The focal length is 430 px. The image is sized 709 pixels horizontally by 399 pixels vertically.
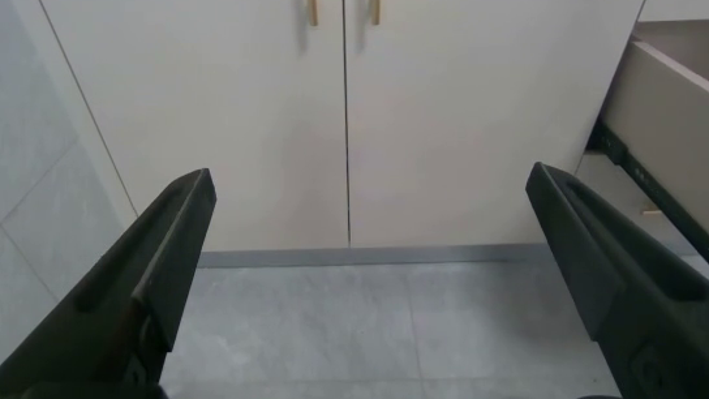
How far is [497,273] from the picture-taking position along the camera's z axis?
37.52 inches

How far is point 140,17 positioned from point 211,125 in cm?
17.6

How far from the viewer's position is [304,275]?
94.3 centimetres

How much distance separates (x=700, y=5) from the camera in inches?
22.75

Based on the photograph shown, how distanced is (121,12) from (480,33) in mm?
474

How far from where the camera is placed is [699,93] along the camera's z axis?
50.9 cm

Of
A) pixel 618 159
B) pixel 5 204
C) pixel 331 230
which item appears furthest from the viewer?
pixel 331 230

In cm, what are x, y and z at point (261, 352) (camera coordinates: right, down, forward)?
(-18.0, 29.3, 80.4)

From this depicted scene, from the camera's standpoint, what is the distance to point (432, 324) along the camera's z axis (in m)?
0.857

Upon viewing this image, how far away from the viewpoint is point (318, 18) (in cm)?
55.7

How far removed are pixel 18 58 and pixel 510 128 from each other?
705 millimetres

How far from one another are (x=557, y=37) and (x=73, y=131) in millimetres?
723

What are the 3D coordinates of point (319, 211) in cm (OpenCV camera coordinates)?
(-6.7, 2.3, 79.6)

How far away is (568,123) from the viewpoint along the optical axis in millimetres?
688

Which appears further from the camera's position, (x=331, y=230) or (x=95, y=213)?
(x=331, y=230)

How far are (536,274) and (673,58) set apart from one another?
0.496 metres

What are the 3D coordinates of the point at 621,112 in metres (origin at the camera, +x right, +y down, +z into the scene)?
(0.402, -0.131, 0.651)

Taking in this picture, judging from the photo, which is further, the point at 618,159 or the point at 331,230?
the point at 331,230

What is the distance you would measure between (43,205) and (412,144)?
55.1 centimetres

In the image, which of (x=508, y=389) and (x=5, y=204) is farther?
(x=508, y=389)

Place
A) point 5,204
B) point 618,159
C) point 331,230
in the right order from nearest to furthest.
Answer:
1. point 5,204
2. point 618,159
3. point 331,230

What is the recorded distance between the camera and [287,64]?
595 millimetres

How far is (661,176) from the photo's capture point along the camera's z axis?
574mm
